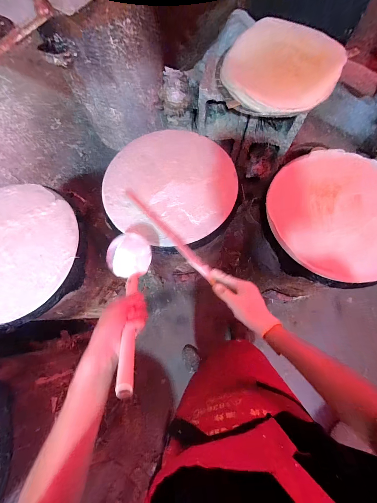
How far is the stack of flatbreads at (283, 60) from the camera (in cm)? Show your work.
Edge pixels: (221, 64), (345, 64)
True span: about 40.6 cm
Span in the image = 345 - 221 = 124 px
Focal length: about 230 px
Distance from the camera = focal length * true span / span in the image = 230 * 40.6 / 124 = 75.3 cm
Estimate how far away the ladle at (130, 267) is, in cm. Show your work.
Edge pixels: (128, 232), (128, 397)
True span: about 28.8 cm
Span in the image = 397 - 232 = 165 px
Distance from the camera = focal length * true span / span in the image = 230 * 28.8 / 165 = 40.1 cm
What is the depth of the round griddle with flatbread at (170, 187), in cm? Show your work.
Edge pixels: (101, 188), (238, 188)
True span: about 37.9 cm
Span in the image = 238 - 101 = 137 px
Distance from the camera = focal length * true span / span in the image = 230 * 37.9 / 137 = 63.6 cm
